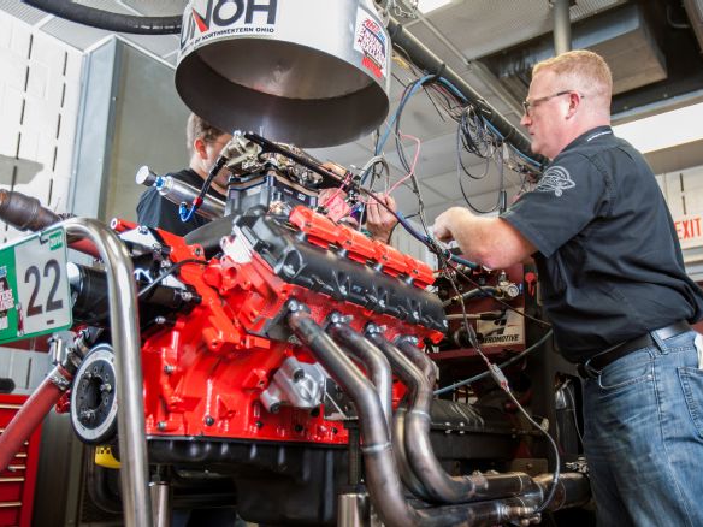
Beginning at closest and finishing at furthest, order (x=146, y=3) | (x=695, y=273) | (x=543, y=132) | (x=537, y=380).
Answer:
(x=543, y=132) → (x=537, y=380) → (x=146, y=3) → (x=695, y=273)

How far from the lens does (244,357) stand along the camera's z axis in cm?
150

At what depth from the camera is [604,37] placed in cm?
445

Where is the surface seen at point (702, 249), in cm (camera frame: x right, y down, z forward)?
(336, -13, 599)

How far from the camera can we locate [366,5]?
5.61 feet

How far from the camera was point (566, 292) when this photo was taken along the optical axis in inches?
69.0

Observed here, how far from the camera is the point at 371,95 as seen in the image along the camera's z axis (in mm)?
1913

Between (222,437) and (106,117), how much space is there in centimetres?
327

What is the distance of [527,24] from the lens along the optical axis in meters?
4.43

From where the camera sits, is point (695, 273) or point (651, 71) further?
point (695, 273)

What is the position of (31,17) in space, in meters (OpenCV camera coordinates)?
(-2.14, -1.65, 4.25)

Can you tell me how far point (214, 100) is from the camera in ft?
6.17

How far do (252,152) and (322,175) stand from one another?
0.74ft

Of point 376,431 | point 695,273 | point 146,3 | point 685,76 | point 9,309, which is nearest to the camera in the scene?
point 9,309

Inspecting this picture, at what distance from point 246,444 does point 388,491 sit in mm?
378

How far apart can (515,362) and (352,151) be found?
3.69 meters

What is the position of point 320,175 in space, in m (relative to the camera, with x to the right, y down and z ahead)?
(-0.09, -0.25, 1.80)

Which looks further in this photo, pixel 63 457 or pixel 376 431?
pixel 63 457

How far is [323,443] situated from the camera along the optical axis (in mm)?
1677

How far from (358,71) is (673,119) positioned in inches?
188

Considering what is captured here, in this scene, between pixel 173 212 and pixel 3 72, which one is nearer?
pixel 173 212

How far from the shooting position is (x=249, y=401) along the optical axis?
1.52 meters

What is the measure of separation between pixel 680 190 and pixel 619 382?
5.43 m
